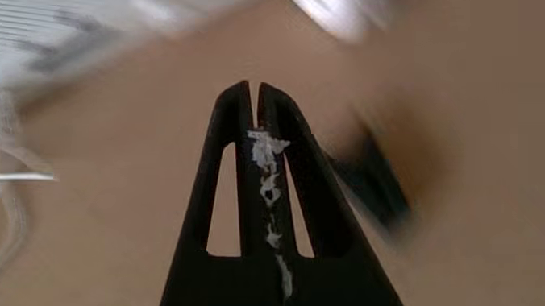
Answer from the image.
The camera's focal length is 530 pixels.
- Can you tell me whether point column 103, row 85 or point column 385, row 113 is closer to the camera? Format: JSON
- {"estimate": "point column 385, row 113"}
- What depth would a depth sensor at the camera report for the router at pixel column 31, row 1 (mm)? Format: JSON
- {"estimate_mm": 335}
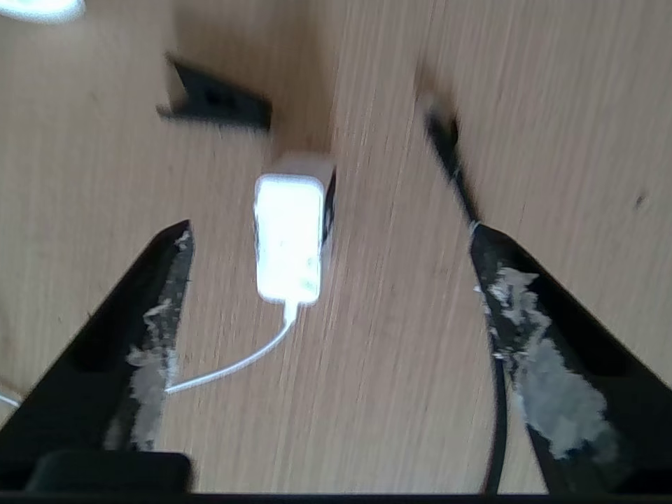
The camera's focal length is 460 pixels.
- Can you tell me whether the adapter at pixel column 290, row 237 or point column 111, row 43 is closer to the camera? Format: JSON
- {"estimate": "adapter at pixel column 290, row 237"}
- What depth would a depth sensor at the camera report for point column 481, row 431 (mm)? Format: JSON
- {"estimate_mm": 252}
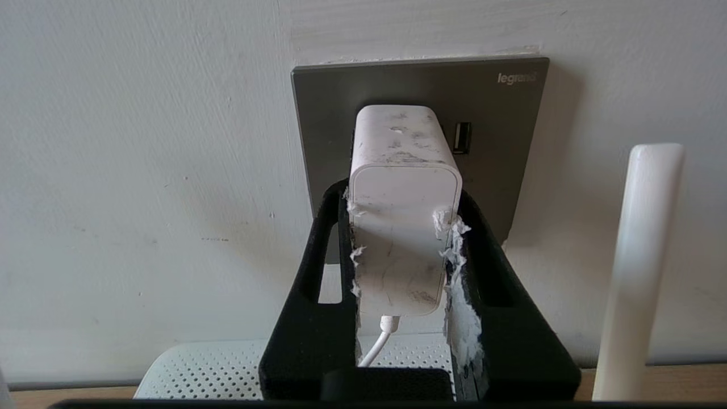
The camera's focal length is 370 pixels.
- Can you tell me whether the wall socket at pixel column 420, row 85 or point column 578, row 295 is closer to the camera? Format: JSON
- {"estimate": "wall socket at pixel column 420, row 85"}
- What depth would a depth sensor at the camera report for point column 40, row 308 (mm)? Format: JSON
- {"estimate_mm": 220}
